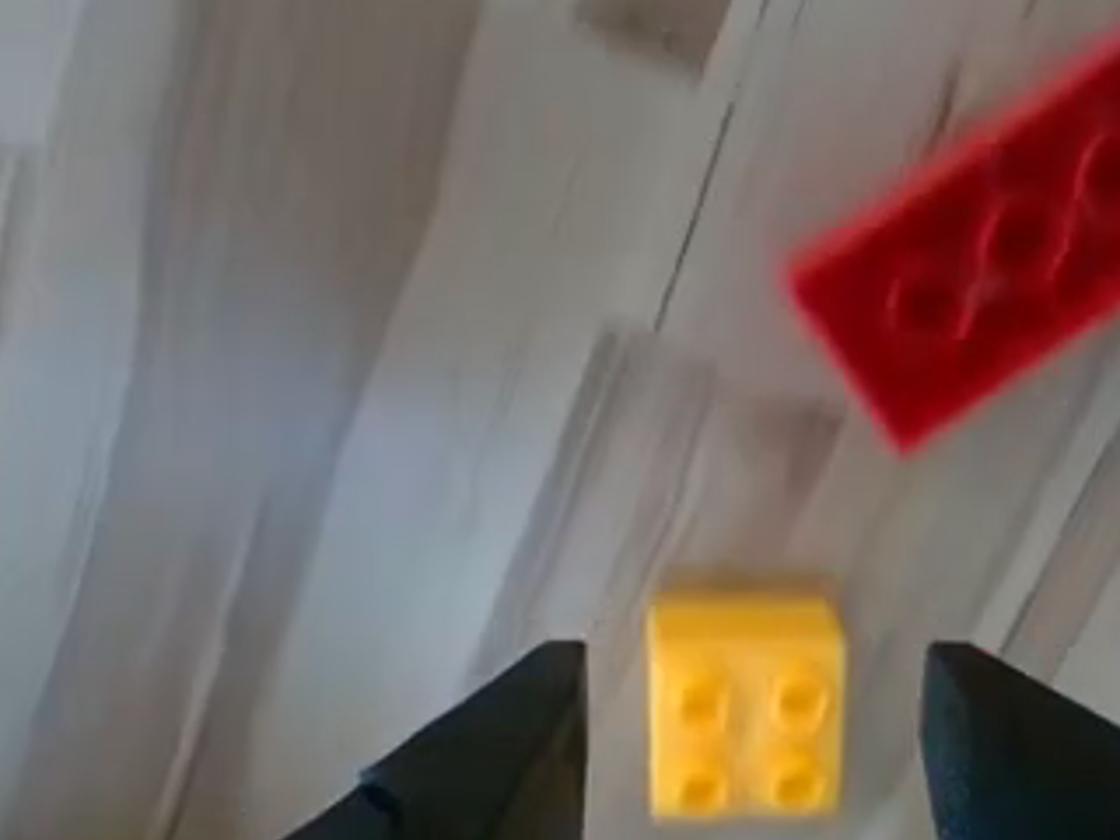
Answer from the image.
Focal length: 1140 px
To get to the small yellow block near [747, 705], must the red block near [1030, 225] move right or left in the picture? left
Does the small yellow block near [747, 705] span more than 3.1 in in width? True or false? false
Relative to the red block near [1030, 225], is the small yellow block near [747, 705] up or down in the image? down
